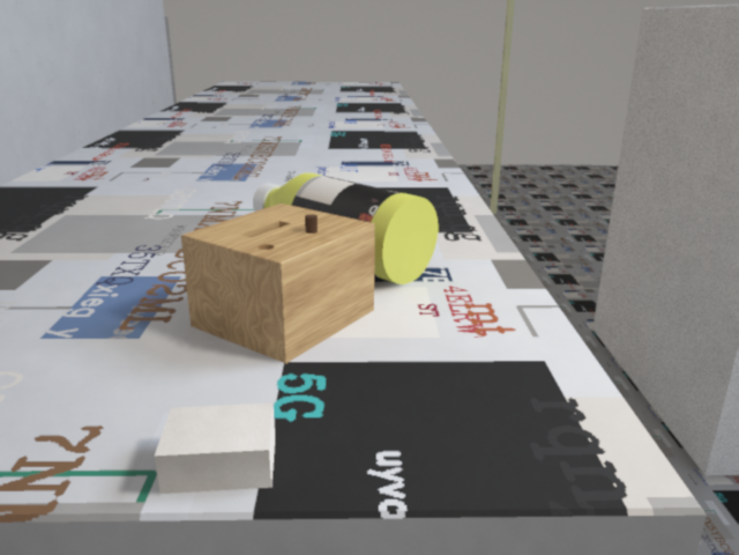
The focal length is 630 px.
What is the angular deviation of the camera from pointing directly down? 68°.
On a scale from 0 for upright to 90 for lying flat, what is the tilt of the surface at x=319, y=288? 0°.
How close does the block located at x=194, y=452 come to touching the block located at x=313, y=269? 0.066 m.
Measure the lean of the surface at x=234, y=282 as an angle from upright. 0°.
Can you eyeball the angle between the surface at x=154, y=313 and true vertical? 90°.
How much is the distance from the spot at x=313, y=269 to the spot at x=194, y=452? 0.130 m.
